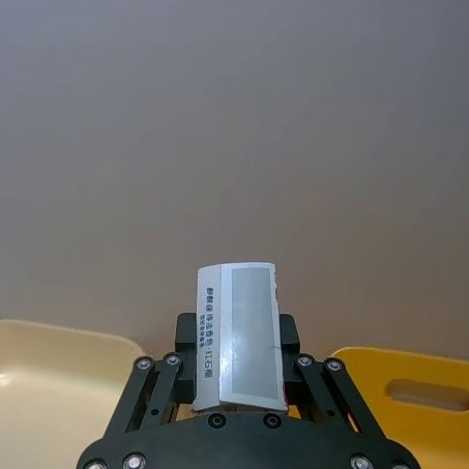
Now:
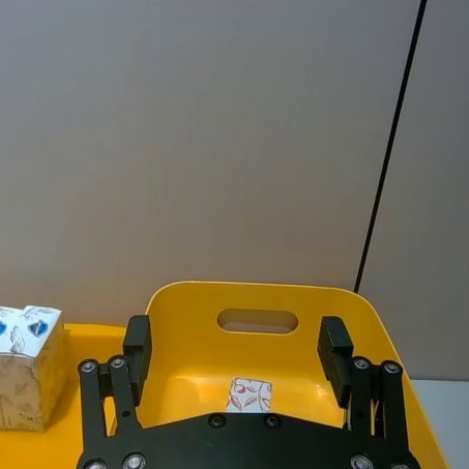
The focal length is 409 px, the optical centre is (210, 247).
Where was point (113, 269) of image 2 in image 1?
hidden
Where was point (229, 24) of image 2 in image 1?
[441, 117]
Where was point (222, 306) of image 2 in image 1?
[393, 376]
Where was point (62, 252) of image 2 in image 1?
hidden
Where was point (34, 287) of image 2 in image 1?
hidden
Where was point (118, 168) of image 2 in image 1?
[310, 239]
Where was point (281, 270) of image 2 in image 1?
[462, 347]
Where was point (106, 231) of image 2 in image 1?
[288, 294]
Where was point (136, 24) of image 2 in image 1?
[350, 118]
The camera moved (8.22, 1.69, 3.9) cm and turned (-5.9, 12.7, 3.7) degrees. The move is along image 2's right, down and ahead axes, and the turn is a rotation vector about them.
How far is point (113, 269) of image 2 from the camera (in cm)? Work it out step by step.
Match in image 1: hidden, so can't triangulate
Estimated depth ≈ 39.1 cm
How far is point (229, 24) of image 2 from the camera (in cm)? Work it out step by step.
Match in image 1: (441, 117)
Lens distortion: small
With the camera's turn undone = (441, 117) rotated by (5.9, -12.7, -3.7) degrees = (330, 72)
Disparity in x = 330 - 229 = 101 px
Pixels from centre = 330 - 210 = 120 px
Depth = (focal length × move right - pixels from centre × move ahead) / disparity = (409 × 8.22 - 120 × 3.9) / 101 = (3361.98 - 468) / 101 = 2893.98 / 101 = 28.7 cm
